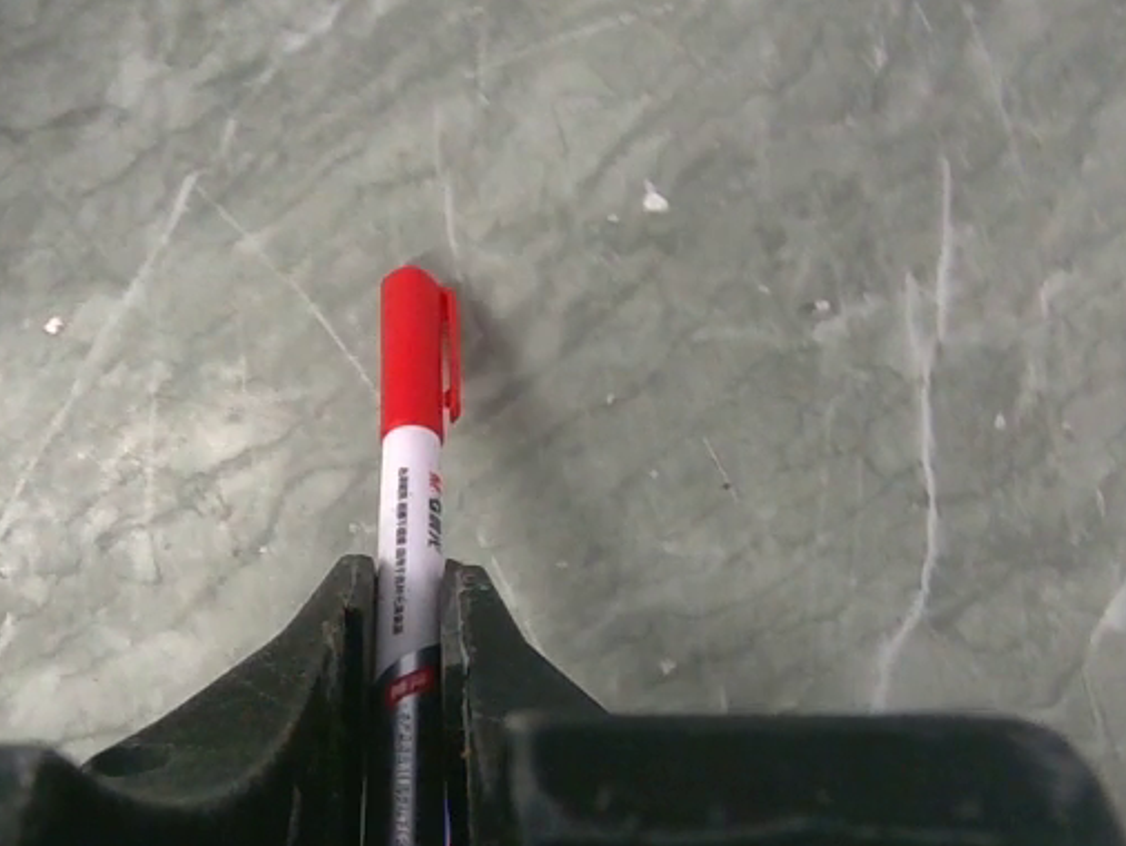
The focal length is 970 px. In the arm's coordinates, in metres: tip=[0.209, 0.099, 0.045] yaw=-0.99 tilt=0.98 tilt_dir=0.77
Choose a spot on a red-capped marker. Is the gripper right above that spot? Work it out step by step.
Red-capped marker: pixel (415, 424)
Spot straight below the gripper: (418, 595)
Error right in the image ≈ -0.005 m
Error up in the image ≈ 0.029 m
Image right, in the arm's axes = (cos(yaw), sin(yaw)) = (cos(-0.99), sin(-0.99)) = (0.549, -0.836)
Image up, in the arm's axes = (-sin(yaw), cos(yaw)) = (0.836, 0.549)
Move = error right × image right + error up × image up = -0.005 × (0.549, -0.836) + 0.029 × (0.836, 0.549) = (0.021, 0.020) m
New position = tip + move = (0.209, 0.099) + (0.021, 0.020) = (0.230, 0.119) m
Length of the move = √(0.021² + 0.020²) = 0.029 m
Lined up (within 0.02 m)? 0.029 ≥ 0.02, so no
